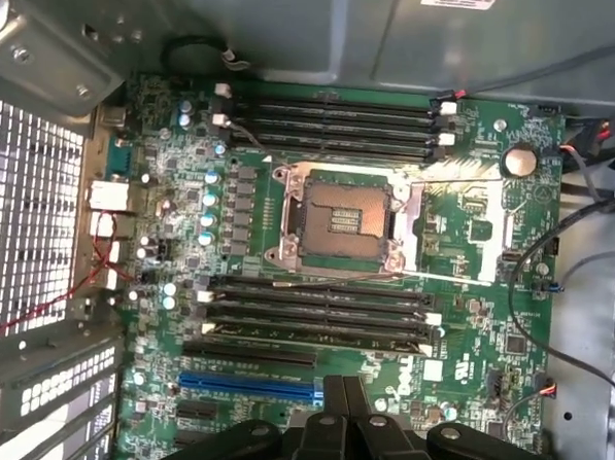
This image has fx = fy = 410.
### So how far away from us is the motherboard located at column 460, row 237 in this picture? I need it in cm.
27.6

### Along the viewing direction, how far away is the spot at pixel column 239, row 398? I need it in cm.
27.8

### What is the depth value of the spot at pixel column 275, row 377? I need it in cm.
27.6

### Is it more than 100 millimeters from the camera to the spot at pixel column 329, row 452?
no

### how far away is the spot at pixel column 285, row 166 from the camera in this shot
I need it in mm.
276

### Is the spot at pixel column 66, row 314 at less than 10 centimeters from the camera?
no

